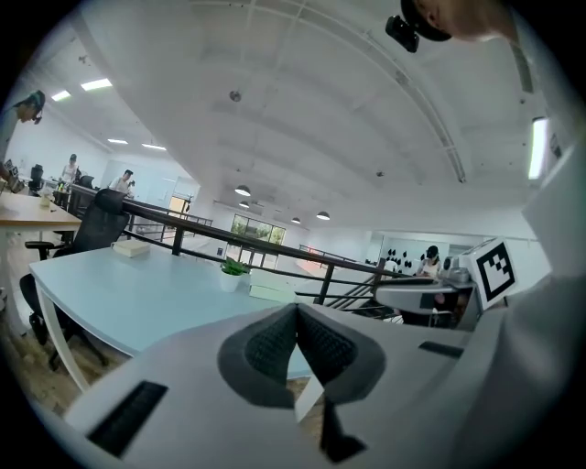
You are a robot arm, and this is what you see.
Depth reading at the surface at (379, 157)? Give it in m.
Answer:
2.84 metres
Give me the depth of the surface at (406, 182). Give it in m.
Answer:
3.28 metres
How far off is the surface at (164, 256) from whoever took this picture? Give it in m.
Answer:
0.69 metres
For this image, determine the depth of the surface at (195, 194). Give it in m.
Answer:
4.53 metres
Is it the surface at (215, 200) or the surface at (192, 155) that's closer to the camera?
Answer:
the surface at (192, 155)
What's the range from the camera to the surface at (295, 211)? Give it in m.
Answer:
7.22 metres
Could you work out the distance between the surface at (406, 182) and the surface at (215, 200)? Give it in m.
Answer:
8.01 metres
